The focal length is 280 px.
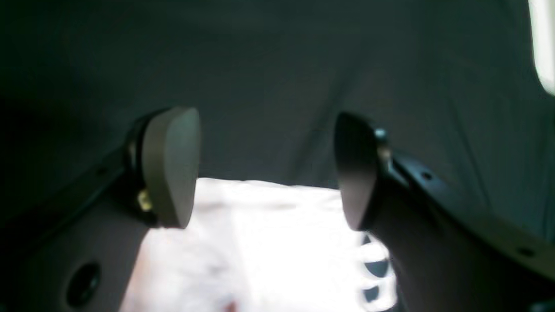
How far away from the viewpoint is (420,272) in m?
0.071

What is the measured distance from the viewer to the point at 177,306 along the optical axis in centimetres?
20.9

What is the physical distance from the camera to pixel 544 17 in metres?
0.484

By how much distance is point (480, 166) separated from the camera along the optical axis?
389 mm

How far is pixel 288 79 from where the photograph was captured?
27.9 centimetres

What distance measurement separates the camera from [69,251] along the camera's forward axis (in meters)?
0.056

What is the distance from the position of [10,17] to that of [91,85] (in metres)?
0.070

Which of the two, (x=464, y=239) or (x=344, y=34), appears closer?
(x=464, y=239)

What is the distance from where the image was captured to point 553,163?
463 millimetres

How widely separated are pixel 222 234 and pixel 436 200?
195mm

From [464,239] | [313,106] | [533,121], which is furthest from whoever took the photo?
[533,121]

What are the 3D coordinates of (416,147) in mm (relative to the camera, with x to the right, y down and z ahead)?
(168, -11, 344)

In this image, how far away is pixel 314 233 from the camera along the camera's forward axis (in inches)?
10.60

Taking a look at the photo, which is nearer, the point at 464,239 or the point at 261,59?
the point at 464,239

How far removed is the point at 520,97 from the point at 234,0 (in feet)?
1.494

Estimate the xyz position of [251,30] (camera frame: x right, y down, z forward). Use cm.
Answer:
(-2.5, -12.2, 26.5)

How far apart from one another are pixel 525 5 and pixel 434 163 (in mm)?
351

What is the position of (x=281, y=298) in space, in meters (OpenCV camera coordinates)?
(0.003, 0.125, 0.246)

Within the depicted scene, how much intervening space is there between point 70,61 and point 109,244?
200 mm

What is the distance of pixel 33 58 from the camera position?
7.61 inches

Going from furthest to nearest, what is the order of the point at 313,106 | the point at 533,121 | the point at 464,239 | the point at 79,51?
the point at 533,121 > the point at 313,106 > the point at 79,51 > the point at 464,239

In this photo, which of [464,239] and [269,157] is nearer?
[464,239]

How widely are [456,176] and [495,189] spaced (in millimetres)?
80
